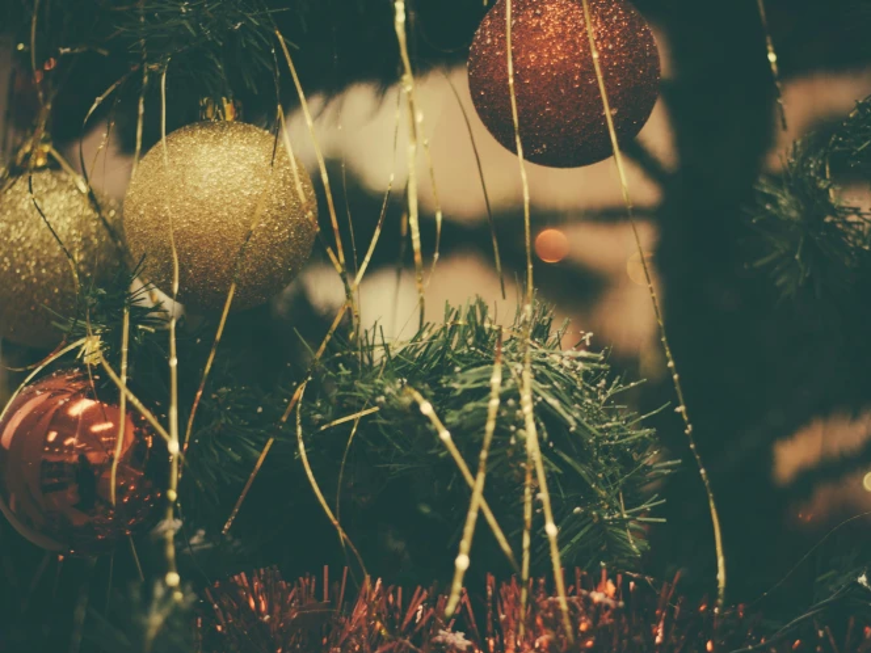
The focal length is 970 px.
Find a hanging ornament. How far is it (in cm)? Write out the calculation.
Pixel: (221, 214)
Edge pixels: (135, 171), (306, 258)
Size in pixels = √((306 - 135)² + (258 - 171)²) = 192 px
Actual size ≈ 7.9 cm
Distance from the camera = focal length × actual size / size in pixels = 970 × 7.9 / 192 = 39.9 cm
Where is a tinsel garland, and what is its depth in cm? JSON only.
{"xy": [538, 643], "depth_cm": 33.9}
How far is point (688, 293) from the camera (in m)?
0.546
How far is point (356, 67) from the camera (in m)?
0.536
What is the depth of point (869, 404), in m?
0.529
